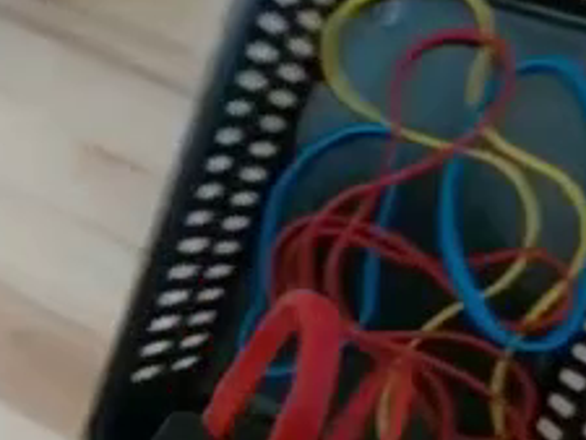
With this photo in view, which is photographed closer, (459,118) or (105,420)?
(105,420)

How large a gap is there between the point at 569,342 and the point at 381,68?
0.085 metres

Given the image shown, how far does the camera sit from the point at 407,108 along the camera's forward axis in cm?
23.5

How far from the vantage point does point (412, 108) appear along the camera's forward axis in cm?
23.5

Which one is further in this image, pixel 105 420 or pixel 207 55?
pixel 207 55

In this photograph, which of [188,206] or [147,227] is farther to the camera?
[147,227]

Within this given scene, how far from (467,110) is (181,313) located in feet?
0.297

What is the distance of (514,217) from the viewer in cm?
23.3

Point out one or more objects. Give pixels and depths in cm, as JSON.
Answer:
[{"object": "black bin", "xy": [522, 144], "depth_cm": 23.2}]

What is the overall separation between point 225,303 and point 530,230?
3.18 inches

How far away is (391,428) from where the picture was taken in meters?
0.234

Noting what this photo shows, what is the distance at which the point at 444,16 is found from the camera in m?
0.234

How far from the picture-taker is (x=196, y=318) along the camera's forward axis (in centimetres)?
22.3

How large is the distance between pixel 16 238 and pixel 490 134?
0.455ft

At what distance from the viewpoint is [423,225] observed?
0.771 feet

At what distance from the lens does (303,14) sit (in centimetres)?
21.7

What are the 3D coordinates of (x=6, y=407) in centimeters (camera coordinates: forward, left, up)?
(25.4, 9.1, -5.9)

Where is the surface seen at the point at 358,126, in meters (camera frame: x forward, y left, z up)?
(0.235, -0.016, 0.024)
